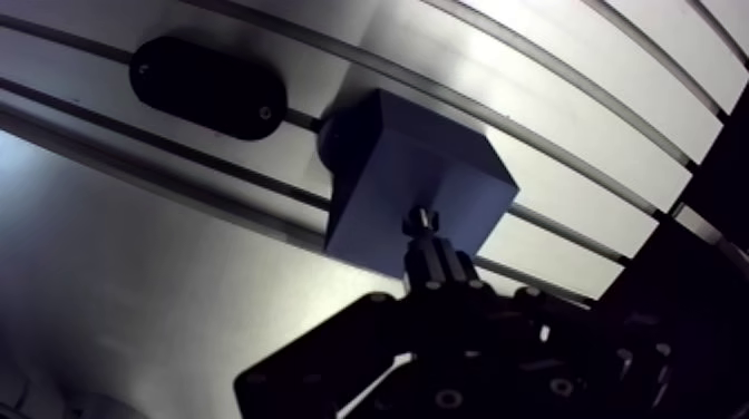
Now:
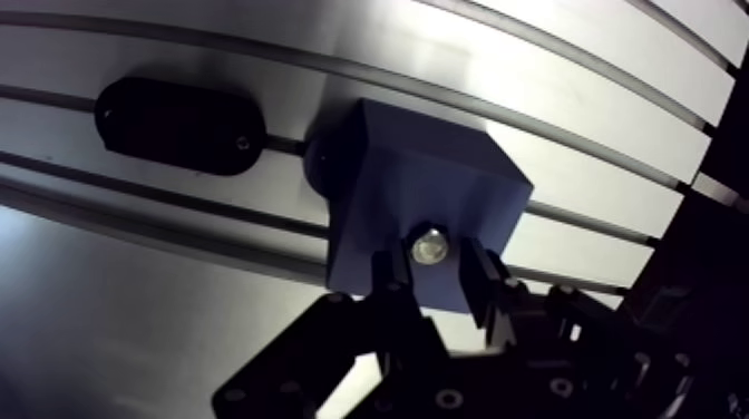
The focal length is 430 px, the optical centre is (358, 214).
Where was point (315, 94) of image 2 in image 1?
[337, 78]
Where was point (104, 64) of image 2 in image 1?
[145, 21]
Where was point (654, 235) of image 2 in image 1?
[626, 255]
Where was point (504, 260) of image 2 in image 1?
[481, 254]
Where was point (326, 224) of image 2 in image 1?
[328, 197]
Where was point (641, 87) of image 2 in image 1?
[633, 117]
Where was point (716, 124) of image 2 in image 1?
[699, 162]
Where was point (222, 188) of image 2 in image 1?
[237, 151]
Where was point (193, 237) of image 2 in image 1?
[202, 192]
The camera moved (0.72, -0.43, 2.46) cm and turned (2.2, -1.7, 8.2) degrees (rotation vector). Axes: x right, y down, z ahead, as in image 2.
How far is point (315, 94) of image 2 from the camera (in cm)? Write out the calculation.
Same point in image 1: (337, 78)
Lens distortion: small
Without the rotation = (337, 78) rotated by (-2.2, 1.7, -8.2) degrees = (332, 100)
Disparity in x = 332 - 315 = 17 px
Pixels from centre = 332 - 358 = -26 px
Depth = (focal length × move right - pixels from centre × move ahead) / disparity = (430 × 0.72 - (-26) × 2.46) / 17 = (309.6 - (-63.96)) / 17 = 373.56 / 17 = 22.0 cm
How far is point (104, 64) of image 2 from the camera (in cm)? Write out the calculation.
Same point in image 1: (145, 21)
Lens distortion: too large to triangulate
Estimated depth ≈ 20.4 cm
